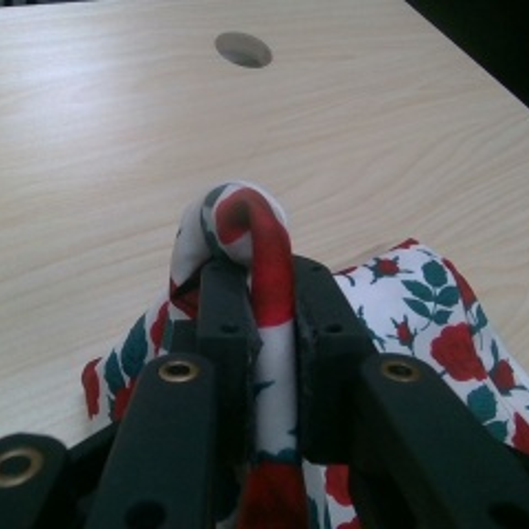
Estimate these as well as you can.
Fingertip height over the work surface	12.9 cm
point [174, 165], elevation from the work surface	0.0 cm
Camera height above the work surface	22.3 cm
